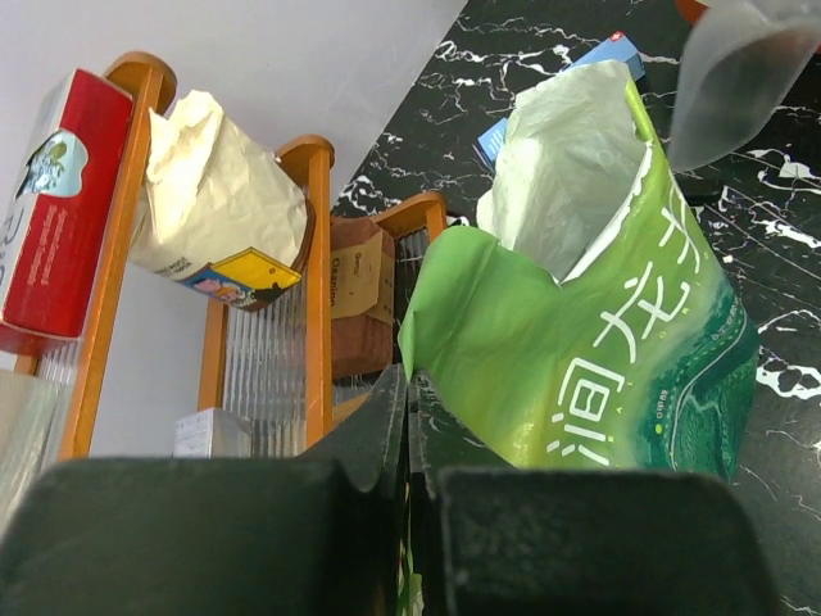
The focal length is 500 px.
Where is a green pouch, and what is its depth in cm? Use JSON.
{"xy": [613, 362], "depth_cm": 21.4}
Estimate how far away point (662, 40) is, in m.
0.468
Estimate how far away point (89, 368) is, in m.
0.259
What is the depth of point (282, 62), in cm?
53.8
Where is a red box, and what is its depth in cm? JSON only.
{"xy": [53, 230], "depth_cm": 29.1}
